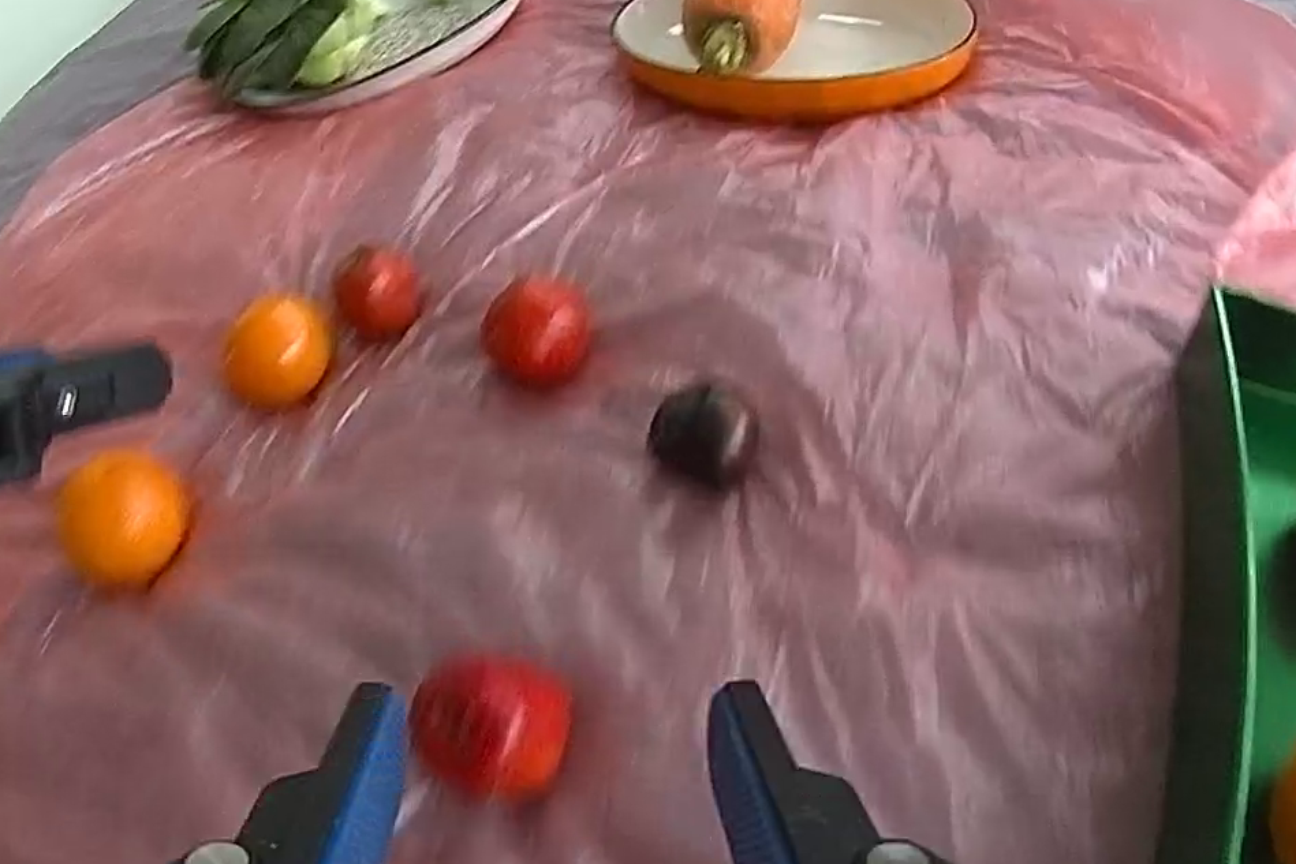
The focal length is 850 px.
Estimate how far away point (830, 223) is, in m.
0.251
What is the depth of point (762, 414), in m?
0.216
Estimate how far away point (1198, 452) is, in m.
0.171
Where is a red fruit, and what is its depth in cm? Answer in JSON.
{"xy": [493, 718], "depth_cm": 17.1}
